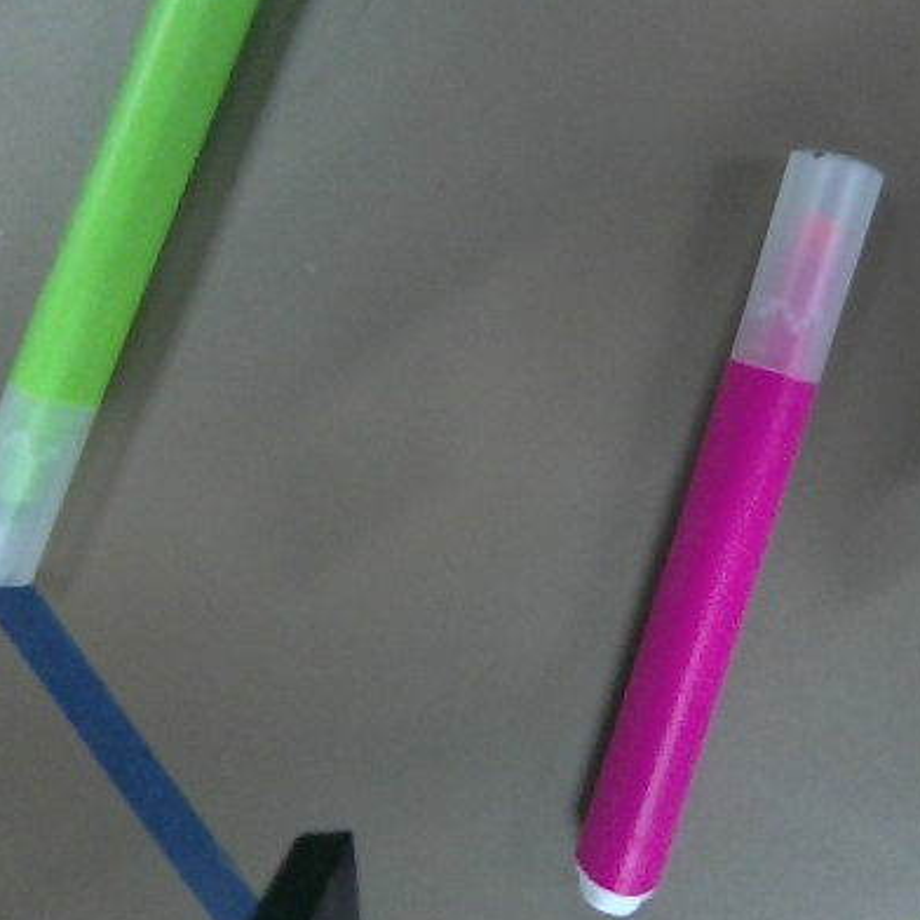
**Question:** Report the longest visible dimension of the purple pen. No need to be exact. Answer in a sentence.
**Answer:** At full length, the purple pen measures close to 0.13m.

**Question:** Planning a pinch grasp: is the purple pen narrower than the 0.03m finger gap? Answer yes or no.
**Answer:** yes

